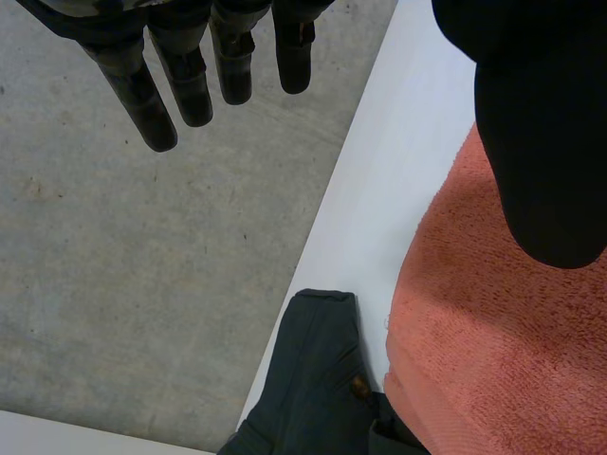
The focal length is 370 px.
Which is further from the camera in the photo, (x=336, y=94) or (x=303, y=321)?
(x=336, y=94)

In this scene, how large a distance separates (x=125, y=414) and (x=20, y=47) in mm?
566

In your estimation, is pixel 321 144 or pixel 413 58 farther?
pixel 321 144

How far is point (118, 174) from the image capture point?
559 mm

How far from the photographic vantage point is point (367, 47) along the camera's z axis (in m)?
0.64

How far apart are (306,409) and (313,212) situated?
40.7 cm

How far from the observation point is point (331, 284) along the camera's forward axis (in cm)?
44.4

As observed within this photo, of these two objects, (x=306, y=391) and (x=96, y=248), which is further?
(x=96, y=248)

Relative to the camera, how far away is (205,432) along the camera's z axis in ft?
2.04

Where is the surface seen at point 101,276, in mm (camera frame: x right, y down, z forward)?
(-311, 70, 565)

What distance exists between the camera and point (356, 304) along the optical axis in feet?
1.18

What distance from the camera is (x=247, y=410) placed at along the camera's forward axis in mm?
607

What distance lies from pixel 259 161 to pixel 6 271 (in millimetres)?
404

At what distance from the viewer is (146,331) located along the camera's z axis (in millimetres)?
588

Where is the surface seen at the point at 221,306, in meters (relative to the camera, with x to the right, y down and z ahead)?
(-0.137, 0.125, 0.613)

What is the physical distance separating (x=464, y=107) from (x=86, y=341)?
60.1 cm

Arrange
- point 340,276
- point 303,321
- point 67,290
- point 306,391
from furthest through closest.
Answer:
point 67,290
point 340,276
point 303,321
point 306,391

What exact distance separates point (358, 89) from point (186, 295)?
449 mm

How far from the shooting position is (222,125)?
58.9cm

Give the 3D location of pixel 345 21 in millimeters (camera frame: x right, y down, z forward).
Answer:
(69, -353, 622)

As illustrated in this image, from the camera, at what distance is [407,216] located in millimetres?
330

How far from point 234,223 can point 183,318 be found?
0.17m

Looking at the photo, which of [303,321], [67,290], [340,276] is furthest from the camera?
[67,290]
